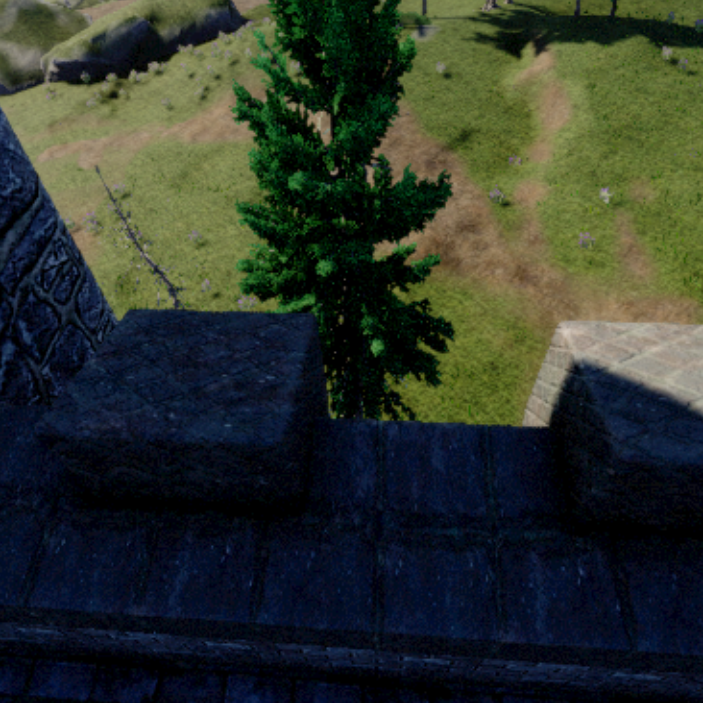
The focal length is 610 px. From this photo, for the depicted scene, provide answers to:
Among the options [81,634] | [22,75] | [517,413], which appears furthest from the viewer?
[22,75]

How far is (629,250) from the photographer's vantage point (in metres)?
21.5

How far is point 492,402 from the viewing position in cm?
1835

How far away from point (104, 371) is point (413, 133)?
27.3 meters

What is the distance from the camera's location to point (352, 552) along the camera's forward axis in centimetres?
384

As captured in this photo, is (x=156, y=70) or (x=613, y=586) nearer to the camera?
(x=613, y=586)

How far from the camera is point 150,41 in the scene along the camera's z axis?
36.9 m

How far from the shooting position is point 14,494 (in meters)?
4.11

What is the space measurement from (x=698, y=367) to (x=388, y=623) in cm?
231

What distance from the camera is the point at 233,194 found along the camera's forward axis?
27168mm

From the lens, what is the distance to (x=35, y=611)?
3.82 meters

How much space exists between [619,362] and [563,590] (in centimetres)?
136

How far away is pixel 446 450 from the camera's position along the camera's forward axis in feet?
13.7

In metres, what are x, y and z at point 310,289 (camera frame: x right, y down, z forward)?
(-0.75, -1.17, 10.96)

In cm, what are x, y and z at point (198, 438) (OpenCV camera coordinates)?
(-79, 43, 321)

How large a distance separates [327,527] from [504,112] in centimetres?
2919

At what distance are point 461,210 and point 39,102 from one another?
2938 centimetres

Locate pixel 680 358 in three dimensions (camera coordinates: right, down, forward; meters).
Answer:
(1.97, 0.02, 3.75)

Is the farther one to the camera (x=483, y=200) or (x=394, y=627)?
(x=483, y=200)

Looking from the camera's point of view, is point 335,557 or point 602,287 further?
point 602,287

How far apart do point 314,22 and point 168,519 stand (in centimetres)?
629

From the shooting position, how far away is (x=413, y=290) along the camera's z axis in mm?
21790

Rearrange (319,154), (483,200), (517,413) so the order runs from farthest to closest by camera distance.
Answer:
(483,200)
(517,413)
(319,154)
